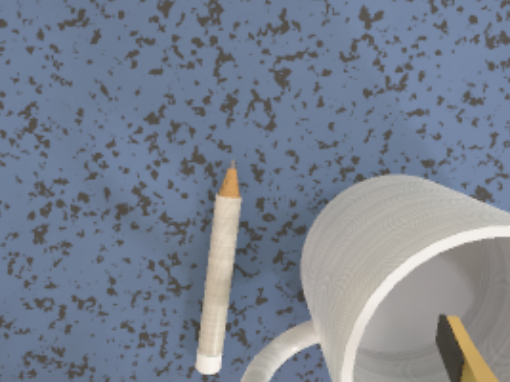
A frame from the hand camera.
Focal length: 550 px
the mug at pixel (507, 308) distance along gripper axis (cm) = 8.4
jaw alignment to the surface at (50, 56) (cm) = 8.2 left, 4.1 up
wrist cam up-down from the tool axis to the surface at (276, 331) (cm) = 8.1 down
the surface at (276, 331) left or right of hand = right
lateral correction for the mug at pixel (507, 308) = right
axial distance tip to the marker at pixel (218, 274) (cm) = 9.8
